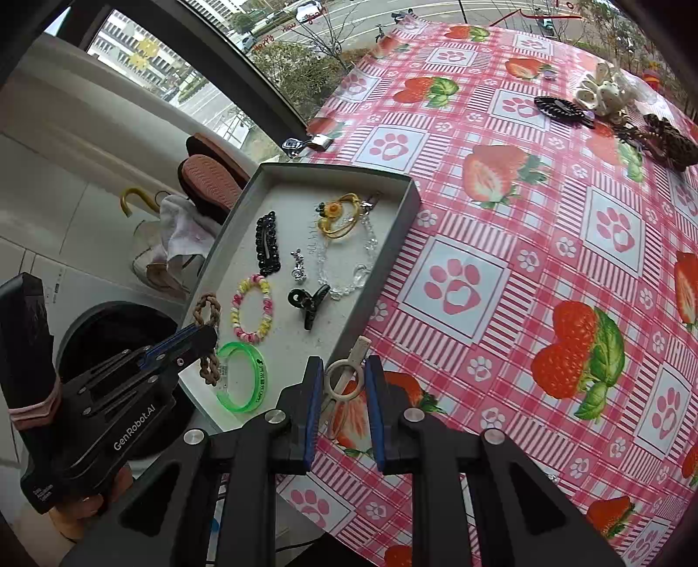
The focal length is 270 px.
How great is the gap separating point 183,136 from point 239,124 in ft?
9.567

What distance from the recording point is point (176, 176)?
0.629 m

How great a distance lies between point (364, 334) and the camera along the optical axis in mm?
227

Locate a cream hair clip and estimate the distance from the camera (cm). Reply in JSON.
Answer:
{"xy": [345, 377], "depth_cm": 12.9}

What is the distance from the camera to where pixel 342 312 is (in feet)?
0.780

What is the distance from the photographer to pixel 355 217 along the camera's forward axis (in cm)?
23.9

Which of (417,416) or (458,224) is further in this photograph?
(458,224)

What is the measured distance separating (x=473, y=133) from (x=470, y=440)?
0.291 meters

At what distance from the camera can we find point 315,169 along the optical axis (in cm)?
26.7

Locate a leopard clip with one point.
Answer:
(670, 140)

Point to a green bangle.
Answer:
[242,377]

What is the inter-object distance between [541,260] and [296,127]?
78.1 centimetres

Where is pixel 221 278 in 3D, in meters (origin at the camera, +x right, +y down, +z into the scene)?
(-0.157, -0.026, 0.326)

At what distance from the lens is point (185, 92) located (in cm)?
211.3

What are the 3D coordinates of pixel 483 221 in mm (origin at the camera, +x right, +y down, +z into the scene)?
(122, -66, 202)

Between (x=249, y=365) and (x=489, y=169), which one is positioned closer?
(x=489, y=169)

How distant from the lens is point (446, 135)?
238 mm

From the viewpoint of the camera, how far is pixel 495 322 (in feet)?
0.593

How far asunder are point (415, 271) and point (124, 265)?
82.3 cm

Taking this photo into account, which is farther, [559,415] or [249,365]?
[249,365]
